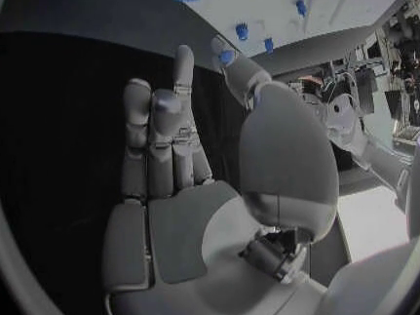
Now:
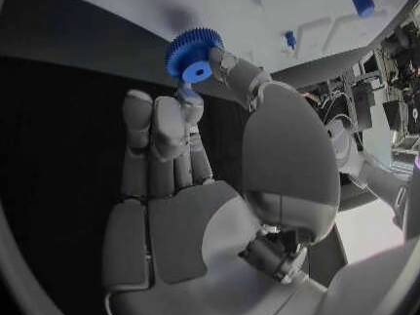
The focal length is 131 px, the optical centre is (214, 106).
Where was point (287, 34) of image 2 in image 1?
[298, 3]
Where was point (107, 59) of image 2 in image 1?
[118, 27]
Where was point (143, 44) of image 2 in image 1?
[158, 7]
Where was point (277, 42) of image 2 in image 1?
[288, 10]
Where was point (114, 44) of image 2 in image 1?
[128, 7]
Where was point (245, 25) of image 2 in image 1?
out of view
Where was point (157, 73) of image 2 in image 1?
[168, 43]
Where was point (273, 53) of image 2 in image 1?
[283, 23]
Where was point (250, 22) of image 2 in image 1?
out of view
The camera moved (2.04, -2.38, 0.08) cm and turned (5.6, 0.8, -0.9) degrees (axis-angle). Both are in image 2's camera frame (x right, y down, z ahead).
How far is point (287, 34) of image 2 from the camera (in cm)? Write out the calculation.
In image 1: (298, 3)
Lens distortion: too large to triangulate
Depth by eye ≈ 16.6 cm
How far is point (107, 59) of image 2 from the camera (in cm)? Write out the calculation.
In image 1: (118, 27)
Lens distortion: too large to triangulate
Depth by eye ≈ 15.5 cm
